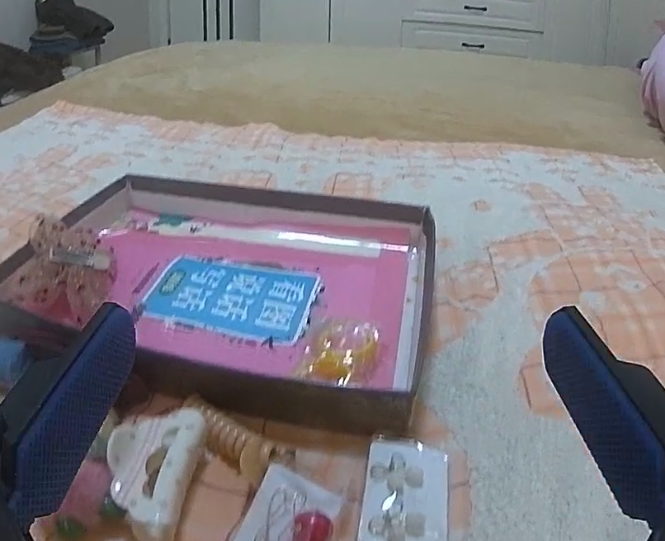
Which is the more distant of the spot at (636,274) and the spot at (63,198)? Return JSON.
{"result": "spot at (63,198)"}

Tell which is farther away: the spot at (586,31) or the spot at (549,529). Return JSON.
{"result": "spot at (586,31)"}

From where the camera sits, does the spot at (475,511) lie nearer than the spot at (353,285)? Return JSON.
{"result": true}

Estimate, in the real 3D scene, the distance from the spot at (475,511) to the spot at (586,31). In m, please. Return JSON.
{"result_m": 2.828}

